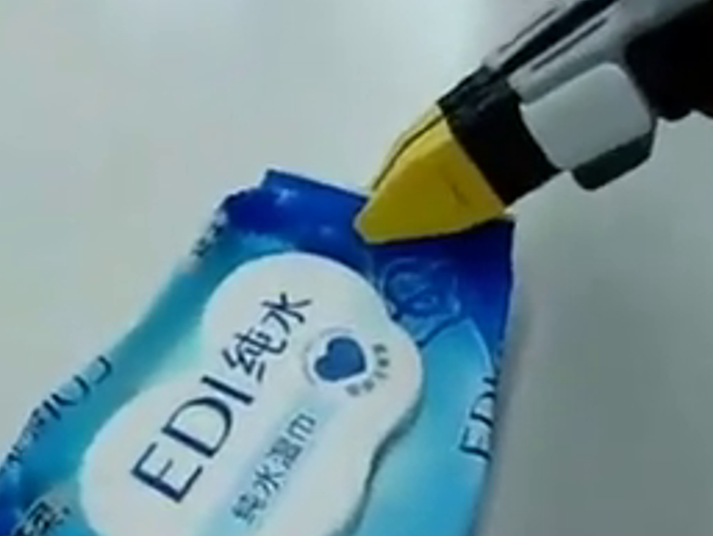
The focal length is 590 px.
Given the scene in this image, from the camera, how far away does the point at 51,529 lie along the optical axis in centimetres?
12.0

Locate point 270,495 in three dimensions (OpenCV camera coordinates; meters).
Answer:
(-0.021, 0.057, 0.140)

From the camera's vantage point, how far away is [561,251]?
269 mm

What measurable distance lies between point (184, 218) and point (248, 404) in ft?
0.40

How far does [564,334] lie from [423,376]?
0.293 ft

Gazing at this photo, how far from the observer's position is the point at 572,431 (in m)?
0.20

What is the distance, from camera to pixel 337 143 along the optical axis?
11.88 inches

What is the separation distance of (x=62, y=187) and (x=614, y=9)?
0.813 ft

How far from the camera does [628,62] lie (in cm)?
12.8

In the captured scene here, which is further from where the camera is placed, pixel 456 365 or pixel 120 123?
pixel 120 123

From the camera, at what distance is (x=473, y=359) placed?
183mm

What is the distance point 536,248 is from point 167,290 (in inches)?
6.73

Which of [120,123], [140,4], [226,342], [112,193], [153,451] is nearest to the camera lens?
[153,451]

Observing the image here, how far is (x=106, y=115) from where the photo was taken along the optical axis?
307mm

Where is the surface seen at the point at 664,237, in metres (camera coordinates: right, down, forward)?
(0.173, -0.025, 0.294)

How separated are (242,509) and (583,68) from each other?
14.0cm

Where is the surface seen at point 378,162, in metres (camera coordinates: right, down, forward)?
(0.013, -0.053, 0.294)

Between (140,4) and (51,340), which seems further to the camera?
(140,4)

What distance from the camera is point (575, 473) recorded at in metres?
0.19

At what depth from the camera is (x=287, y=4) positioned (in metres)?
0.43

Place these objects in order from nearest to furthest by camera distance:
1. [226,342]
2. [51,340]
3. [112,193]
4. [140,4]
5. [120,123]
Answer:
[226,342]
[51,340]
[112,193]
[120,123]
[140,4]

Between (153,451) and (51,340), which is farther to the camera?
(51,340)

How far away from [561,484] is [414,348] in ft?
0.24
